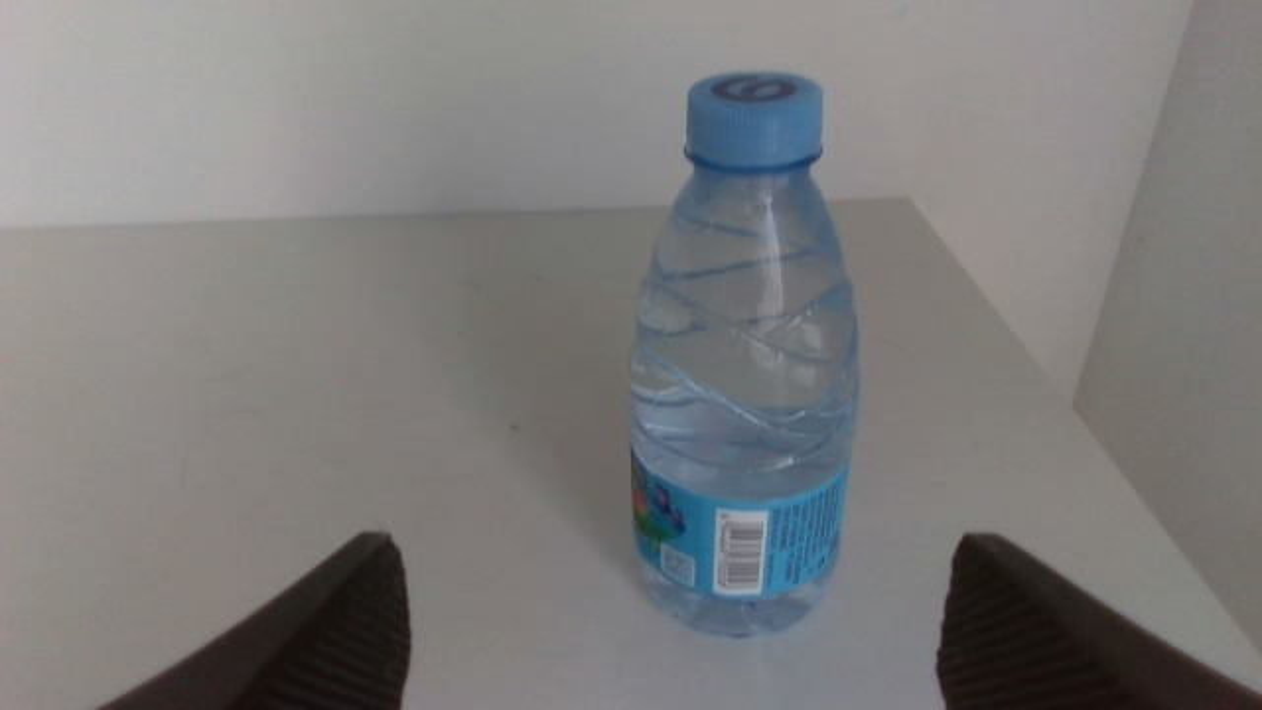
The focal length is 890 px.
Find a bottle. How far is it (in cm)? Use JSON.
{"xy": [746, 328], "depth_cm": 21.2}
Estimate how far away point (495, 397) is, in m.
0.390
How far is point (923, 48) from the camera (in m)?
0.498
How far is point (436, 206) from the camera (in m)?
0.558
